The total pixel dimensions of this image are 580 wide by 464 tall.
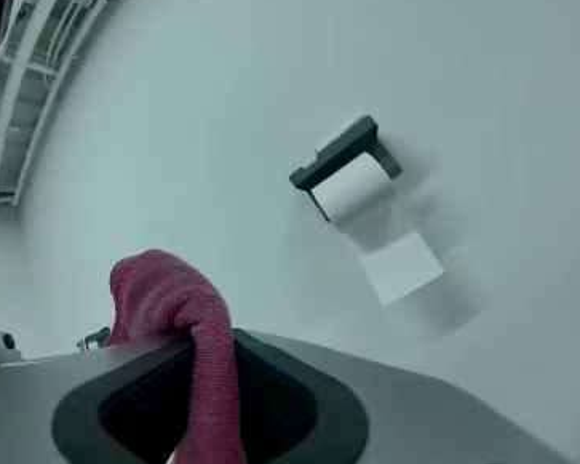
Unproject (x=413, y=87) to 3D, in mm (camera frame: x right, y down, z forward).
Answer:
(251, -264, 422)

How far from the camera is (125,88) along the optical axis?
0.690m

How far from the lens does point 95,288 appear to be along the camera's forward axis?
2.682ft

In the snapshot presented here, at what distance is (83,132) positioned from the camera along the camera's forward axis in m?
0.809

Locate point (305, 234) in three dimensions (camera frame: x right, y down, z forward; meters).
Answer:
(0.033, 0.005, 0.513)

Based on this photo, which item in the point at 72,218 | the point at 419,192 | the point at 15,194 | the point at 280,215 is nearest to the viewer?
the point at 419,192

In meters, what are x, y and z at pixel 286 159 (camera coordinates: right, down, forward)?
(-0.003, -0.156, 0.515)

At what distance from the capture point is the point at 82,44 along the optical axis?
0.823m

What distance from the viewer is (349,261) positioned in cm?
48.7

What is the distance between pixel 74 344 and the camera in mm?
944

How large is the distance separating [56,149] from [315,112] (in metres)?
1.506

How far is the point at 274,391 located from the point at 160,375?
0.129 ft

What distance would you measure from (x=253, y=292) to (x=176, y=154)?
44.1 centimetres

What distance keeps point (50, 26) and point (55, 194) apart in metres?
1.018

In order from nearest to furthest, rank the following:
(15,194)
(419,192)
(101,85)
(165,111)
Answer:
(419,192) → (165,111) → (101,85) → (15,194)

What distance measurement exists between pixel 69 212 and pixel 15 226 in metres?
1.306

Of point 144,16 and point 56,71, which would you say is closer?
point 144,16

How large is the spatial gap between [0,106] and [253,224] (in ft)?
5.537

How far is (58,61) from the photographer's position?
0.768 meters

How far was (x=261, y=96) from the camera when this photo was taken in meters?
0.522

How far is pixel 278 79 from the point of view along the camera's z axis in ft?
1.655

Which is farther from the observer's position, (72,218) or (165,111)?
(72,218)

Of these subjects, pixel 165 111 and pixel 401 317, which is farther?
pixel 165 111
